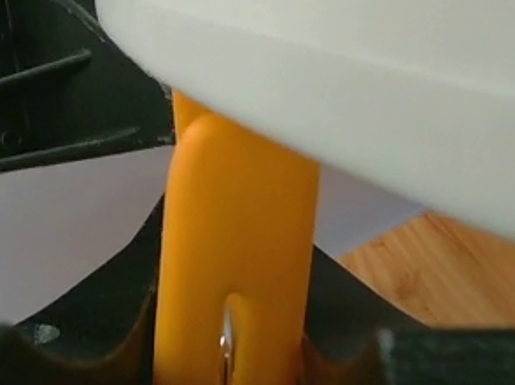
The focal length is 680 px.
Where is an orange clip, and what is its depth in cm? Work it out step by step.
Position in the image: (239, 224)
Edges: (156, 314), (304, 327)
Size in pixels = sqrt((304 - 156)**2 + (327 - 314)**2) = 149 px
Actual size ~ 1.7 cm
Depth = focal length * actual size / size in pixels = 680 * 1.7 / 149 = 7.8 cm
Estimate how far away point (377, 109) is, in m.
0.061
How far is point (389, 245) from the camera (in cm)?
81.6
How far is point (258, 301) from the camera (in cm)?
7.6
